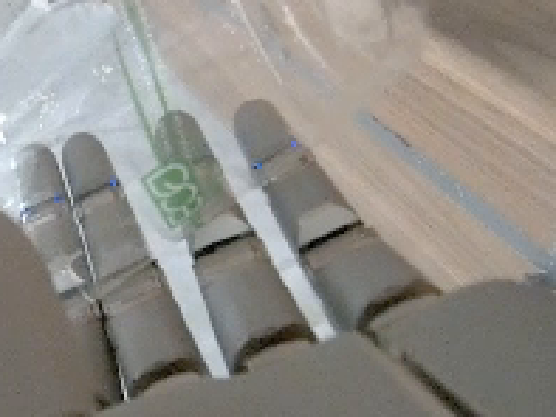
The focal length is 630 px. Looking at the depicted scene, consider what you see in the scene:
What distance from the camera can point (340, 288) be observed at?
115mm

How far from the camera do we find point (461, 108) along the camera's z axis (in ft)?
0.804

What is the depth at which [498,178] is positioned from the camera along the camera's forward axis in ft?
0.856

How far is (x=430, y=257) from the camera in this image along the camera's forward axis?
0.399 meters

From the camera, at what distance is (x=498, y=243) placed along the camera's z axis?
302 mm

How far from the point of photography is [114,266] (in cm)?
11.2

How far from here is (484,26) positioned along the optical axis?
202 mm

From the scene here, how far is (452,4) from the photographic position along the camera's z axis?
0.205 meters

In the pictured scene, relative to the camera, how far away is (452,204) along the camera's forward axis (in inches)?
12.24

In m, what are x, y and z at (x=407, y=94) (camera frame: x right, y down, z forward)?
(0.044, -0.040, 0.271)
